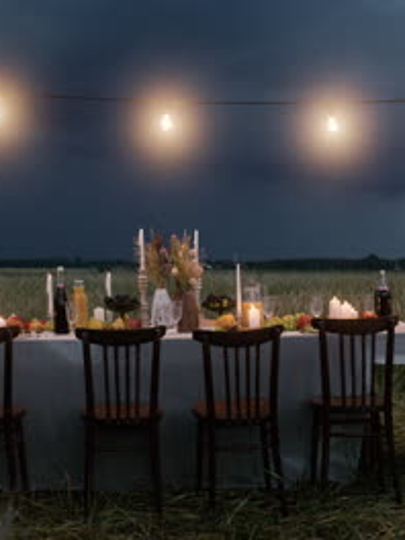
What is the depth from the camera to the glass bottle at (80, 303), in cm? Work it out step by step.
Edge pixels: (78, 280), (82, 326)
Physical size parallel to the image plane ≈ 24.1 cm
Size in the image = sqrt((82 - 78)^2 + (326 - 280)^2) = 46 px
Focal length ≈ 770 px
Depth = focal length * physical size / size in the image = 770 * 24.1 / 46 = 403.4 cm
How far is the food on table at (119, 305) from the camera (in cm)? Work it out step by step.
Edge pixels: (104, 307), (139, 303)
Physical size parallel to the image plane ≈ 17.5 cm
Size in the image = sqrt((139 - 104)^2 + (307 - 303)^2) = 35 px
Depth = focal length * physical size / size in the image = 770 * 17.5 / 35 = 385.0 cm
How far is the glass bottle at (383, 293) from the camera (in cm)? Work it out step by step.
Edge pixels: (381, 269), (383, 317)
Physical size parallel to the image plane ≈ 25.0 cm
Size in the image = sqrt((383 - 381)^2 + (317 - 269)^2) = 48 px
Depth = focal length * physical size / size in the image = 770 * 25.0 / 48 = 401.0 cm
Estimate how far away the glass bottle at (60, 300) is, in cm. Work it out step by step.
Edge pixels: (58, 266), (61, 334)
Physical size parallel to the image plane ≈ 34.3 cm
Size in the image = sqrt((61 - 58)^2 + (334 - 266)^2) = 68 px
Depth = focal length * physical size / size in the image = 770 * 34.3 / 68 = 388.4 cm
